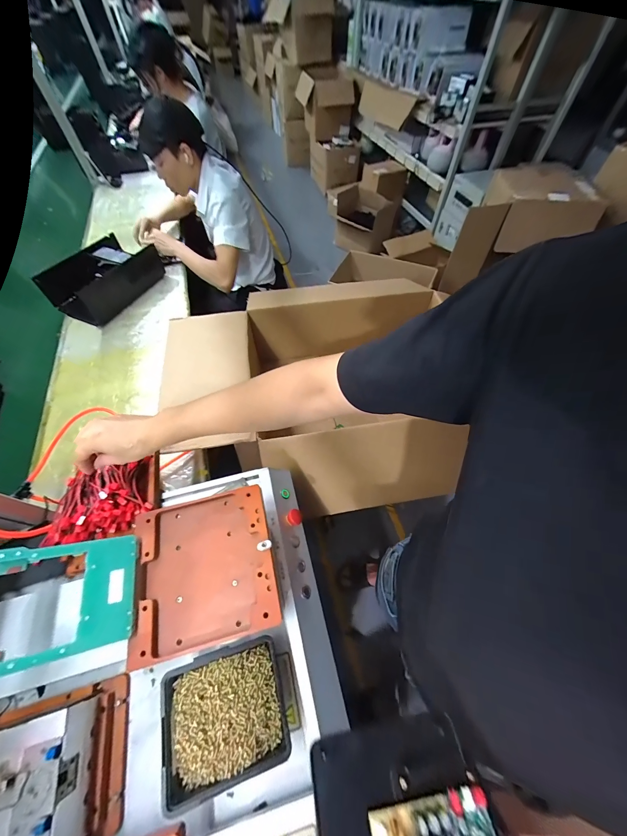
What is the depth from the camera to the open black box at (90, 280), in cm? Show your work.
Edges: (52, 306), (155, 249)
Real span across the line of sight ≈ 43.3 cm
Span in the image = √((155 - 52)² + (306 - 249)²) = 118 px
Focal length ≈ 290 px
Distance from the camera = focal length × real span / span in the image = 290 × 43.3 / 118 = 106.4 cm
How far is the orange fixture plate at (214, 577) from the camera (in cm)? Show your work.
Edges: (258, 486), (130, 671)
Real span across the line of sight ≈ 33.7 cm
Span in the image = √((258 - 130)² + (671 - 486)²) = 225 px
Distance from the camera = focal length × real span / span in the image = 290 × 33.7 / 225 = 43.4 cm
